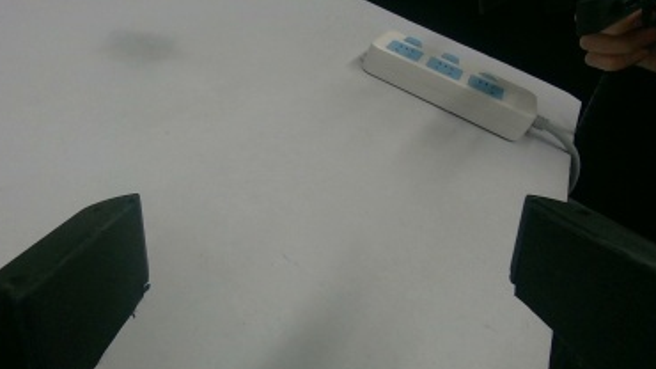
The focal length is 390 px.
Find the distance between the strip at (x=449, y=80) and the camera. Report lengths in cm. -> 35.5 centimeters.
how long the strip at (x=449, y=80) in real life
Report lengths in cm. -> 16.2 centimeters.
